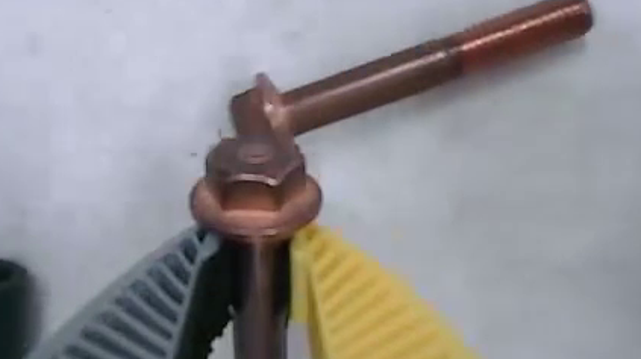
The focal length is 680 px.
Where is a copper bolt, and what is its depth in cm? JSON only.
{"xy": [561, 18], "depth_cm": 13.8}
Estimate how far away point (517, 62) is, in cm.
14.7
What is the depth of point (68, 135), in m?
0.163
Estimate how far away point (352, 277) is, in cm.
10.4
